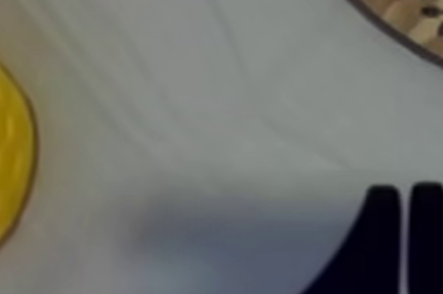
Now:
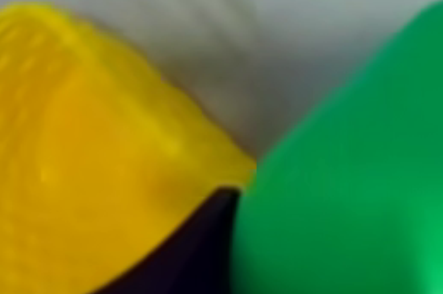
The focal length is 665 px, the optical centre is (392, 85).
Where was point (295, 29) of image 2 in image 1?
out of view
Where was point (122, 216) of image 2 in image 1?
out of view
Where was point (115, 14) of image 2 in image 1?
out of view
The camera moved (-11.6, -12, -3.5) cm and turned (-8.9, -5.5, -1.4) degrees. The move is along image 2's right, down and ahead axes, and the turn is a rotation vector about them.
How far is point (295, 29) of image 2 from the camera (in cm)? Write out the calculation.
Same point in image 1: out of view, so can't triangulate
Depth by eye ≈ 39.2 cm
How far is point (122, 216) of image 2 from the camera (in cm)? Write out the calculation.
Same point in image 1: out of view, so can't triangulate
Depth by eye ≈ 41.4 cm
